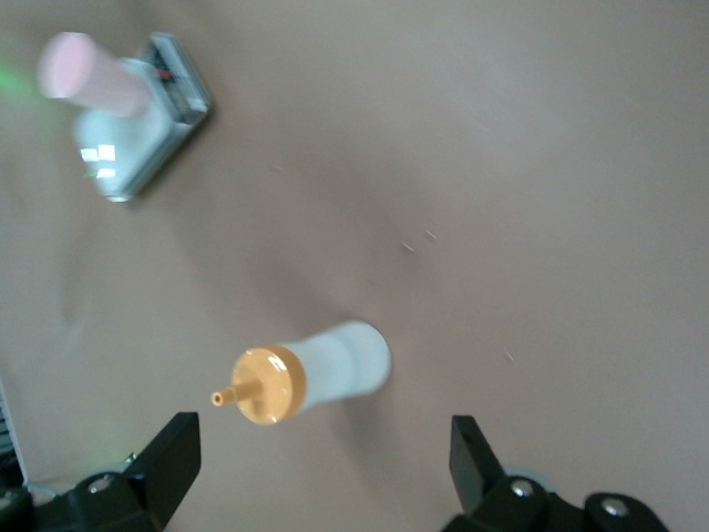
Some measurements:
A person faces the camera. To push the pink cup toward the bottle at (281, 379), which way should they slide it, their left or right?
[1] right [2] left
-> 2
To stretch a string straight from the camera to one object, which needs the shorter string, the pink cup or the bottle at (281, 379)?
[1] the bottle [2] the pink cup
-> 1
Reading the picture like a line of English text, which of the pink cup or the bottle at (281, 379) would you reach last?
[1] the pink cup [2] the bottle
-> 2
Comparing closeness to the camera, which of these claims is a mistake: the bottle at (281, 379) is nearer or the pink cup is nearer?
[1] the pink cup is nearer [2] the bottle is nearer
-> 1
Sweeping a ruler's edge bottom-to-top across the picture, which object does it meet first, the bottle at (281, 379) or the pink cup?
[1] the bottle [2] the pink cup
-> 1
